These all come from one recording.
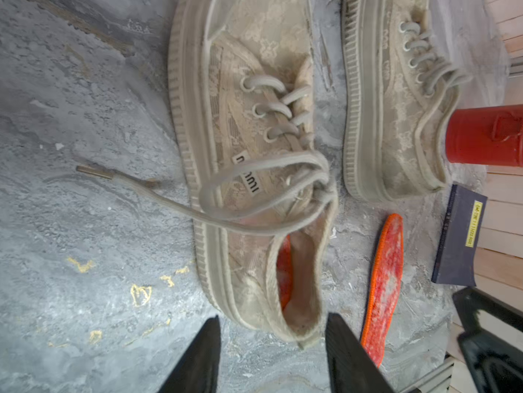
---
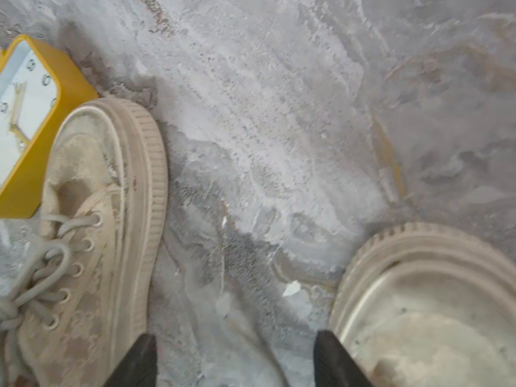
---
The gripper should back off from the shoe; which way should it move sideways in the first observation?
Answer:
Left
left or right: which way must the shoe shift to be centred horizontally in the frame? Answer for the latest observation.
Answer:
Right
